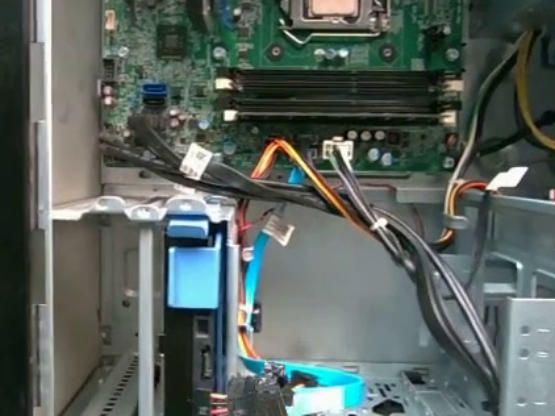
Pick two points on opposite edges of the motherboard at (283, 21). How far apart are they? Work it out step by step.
Actual size ≈ 24.2 cm
Edges: (104, 19), (461, 24)
Size in pixels = √((461 − 104)² + (24 − 19)²) = 357 px
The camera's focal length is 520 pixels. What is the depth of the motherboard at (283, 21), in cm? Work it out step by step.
Depth = focal length × actual size / size in pixels = 520 × 24.2 / 357 = 35.2 cm
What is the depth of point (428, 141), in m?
0.353
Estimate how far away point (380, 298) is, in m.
0.379
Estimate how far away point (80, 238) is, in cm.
33.4
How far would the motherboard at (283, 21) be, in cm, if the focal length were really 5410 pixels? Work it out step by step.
Depth = focal length × actual size / size in pixels = 5410 × 24.2 / 357 = 366.7 cm
